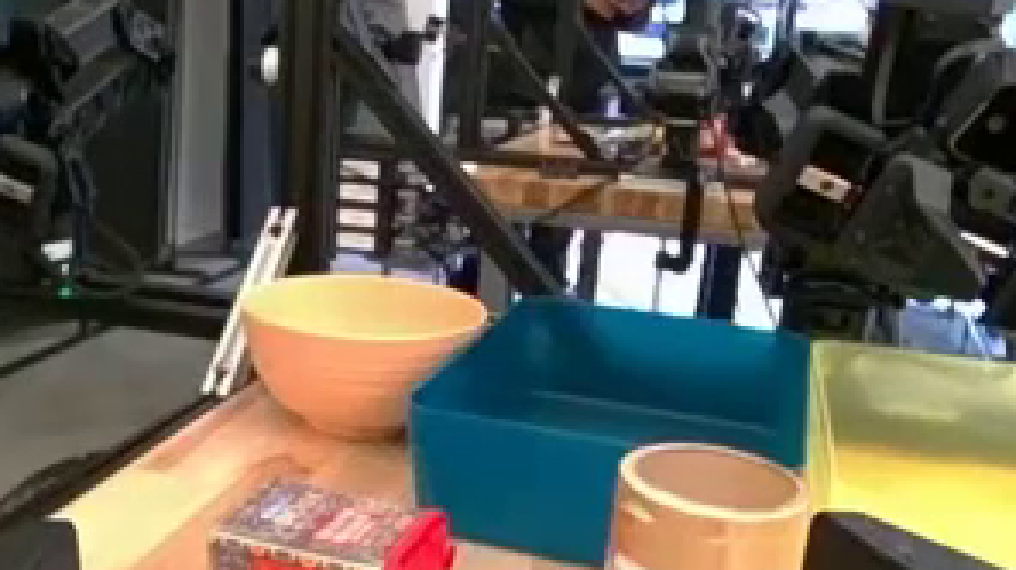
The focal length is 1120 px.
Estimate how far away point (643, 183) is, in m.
1.733
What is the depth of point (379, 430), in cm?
66.1
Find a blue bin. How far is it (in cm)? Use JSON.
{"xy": [588, 382], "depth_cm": 75.6}
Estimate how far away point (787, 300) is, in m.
0.704
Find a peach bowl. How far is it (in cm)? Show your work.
Position in the image: (351, 365)
Opposite edges: (252, 357), (451, 357)
Size in the image = 451 - 252 = 199 px
Physical size ≈ 11.5 cm
Depth = focal length · physical size / size in the image = 1120 · 11.5 / 199 = 64.7 cm
